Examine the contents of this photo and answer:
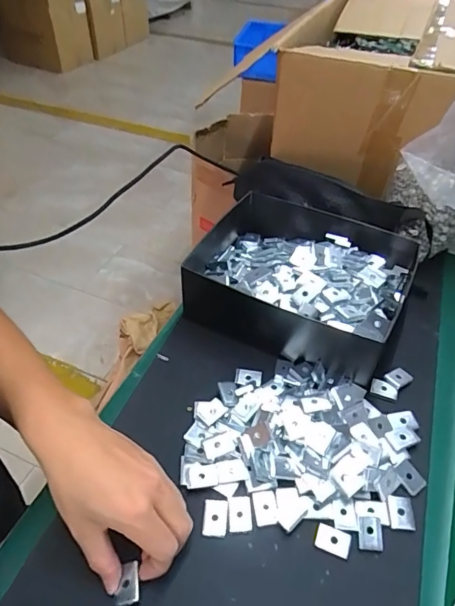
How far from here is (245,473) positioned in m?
0.417

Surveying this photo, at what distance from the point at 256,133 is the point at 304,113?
2.239 feet

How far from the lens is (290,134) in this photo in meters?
0.817

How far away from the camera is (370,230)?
570 millimetres

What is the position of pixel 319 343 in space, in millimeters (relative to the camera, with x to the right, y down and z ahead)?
(97, 42, 476)

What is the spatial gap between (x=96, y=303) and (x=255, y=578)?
1.405 metres

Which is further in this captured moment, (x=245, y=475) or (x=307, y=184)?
(x=307, y=184)

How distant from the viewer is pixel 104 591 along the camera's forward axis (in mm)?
353

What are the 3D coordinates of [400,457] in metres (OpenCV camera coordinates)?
(0.166, 0.148, 0.434)

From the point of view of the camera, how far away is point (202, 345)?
536 millimetres

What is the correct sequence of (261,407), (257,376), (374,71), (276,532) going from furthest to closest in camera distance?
(374,71), (257,376), (261,407), (276,532)

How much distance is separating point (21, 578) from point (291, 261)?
399mm

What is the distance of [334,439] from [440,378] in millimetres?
150

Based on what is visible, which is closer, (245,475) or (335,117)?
(245,475)

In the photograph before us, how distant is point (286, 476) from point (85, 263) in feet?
4.960

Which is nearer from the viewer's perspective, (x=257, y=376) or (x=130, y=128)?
(x=257, y=376)

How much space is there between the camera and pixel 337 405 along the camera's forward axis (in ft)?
1.479

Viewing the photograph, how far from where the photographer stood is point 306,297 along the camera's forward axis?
1.585ft

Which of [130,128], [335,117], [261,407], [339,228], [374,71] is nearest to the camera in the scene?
[261,407]

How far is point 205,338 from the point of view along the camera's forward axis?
21.33 inches

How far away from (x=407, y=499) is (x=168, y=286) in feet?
4.486

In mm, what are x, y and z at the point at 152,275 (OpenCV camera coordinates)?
(-293, -108, 1764)

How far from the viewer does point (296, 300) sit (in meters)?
0.486
